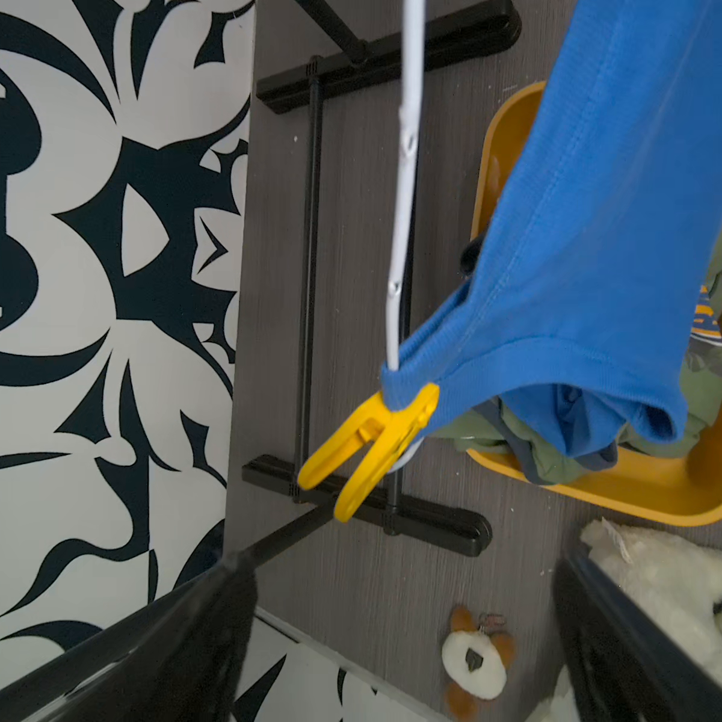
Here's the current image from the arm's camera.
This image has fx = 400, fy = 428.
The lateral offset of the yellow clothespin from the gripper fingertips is 0.8 centimetres left.
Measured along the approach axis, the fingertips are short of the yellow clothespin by 5.6 centimetres.
